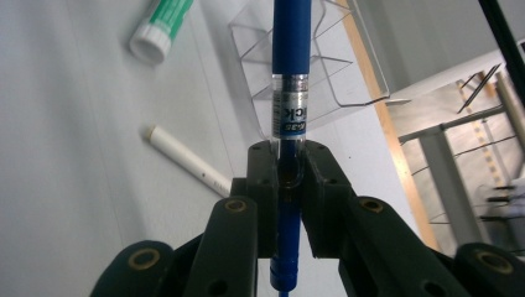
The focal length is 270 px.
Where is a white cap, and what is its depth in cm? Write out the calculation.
Location: (150, 42)
Endpoints: (141, 60), (159, 28)
Apparent span = sqrt((159 - 141)^2 + (60 - 28)^2) = 37 px
Real span: about 2.7 cm
Depth = focal length * real span / apparent span = 270 * 2.7 / 37 = 19.7 cm
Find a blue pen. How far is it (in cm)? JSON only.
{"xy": [294, 36], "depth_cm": 8.3}
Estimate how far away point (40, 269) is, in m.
0.134
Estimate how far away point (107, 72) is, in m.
0.181
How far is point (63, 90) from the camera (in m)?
0.161
